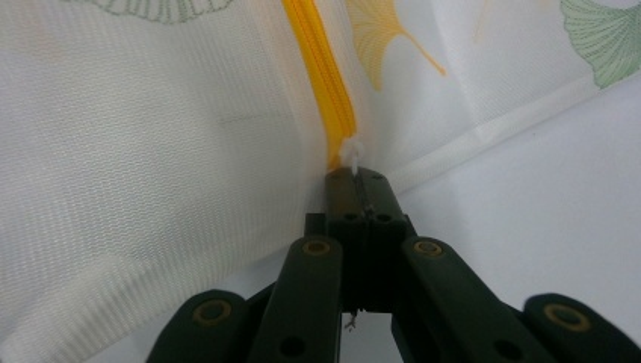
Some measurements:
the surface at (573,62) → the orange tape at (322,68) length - 13.5 cm.
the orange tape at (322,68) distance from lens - 9.8 cm.
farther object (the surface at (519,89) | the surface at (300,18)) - The surface at (519,89).
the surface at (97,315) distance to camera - 8.7 cm.
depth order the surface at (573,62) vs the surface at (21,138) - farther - The surface at (573,62).
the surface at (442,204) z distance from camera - 14.6 cm.
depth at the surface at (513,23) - 14.7 cm.
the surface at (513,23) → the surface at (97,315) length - 19.1 cm.
